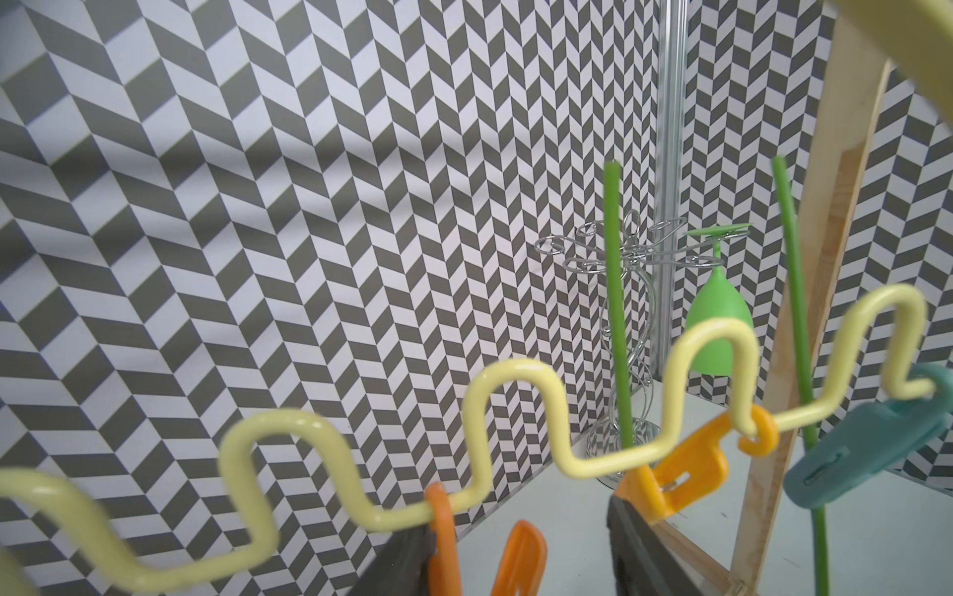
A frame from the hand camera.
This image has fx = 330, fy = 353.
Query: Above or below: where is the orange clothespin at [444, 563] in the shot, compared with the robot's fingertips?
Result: Below.
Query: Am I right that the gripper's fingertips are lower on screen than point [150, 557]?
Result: No.
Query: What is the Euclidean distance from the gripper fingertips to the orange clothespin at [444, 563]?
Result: 21 mm.
